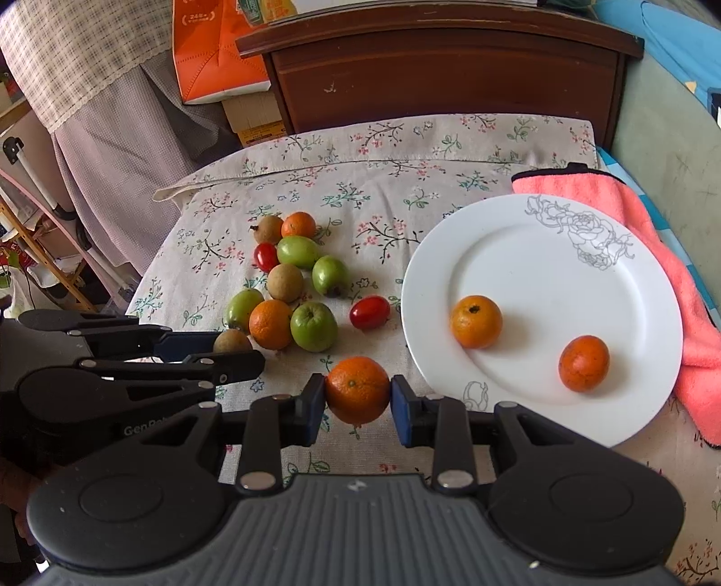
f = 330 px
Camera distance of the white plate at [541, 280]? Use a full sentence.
Seen from the camera, the white plate at [541, 280] lies at a depth of 21.2 centimeters.
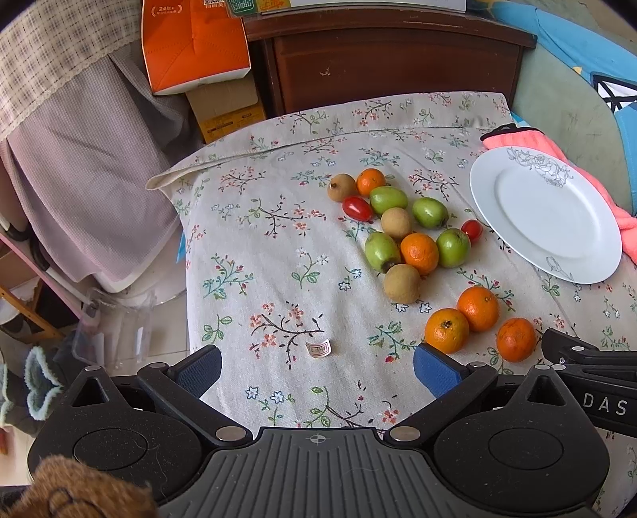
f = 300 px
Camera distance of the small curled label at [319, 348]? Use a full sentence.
Seen from the camera, the small curled label at [319, 348] lies at a depth of 20.7 centimeters.
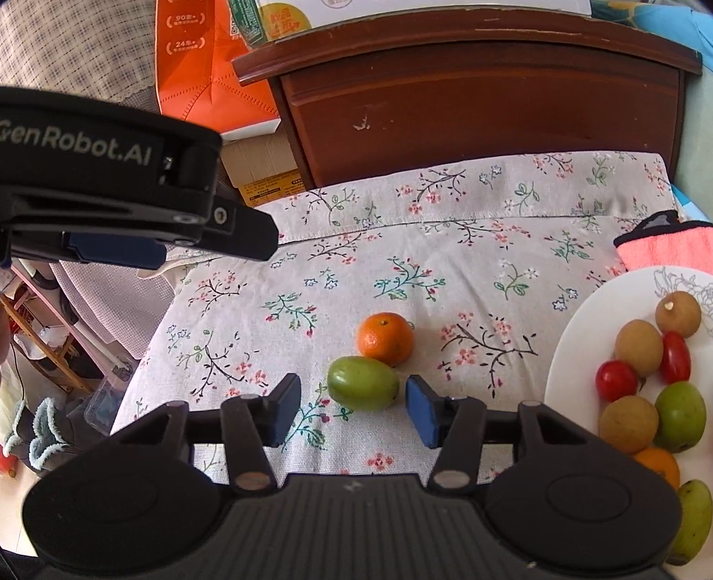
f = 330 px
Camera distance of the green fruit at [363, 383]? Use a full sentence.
Seen from the camera, the green fruit at [363, 383] lies at a depth of 15.5 centimeters.
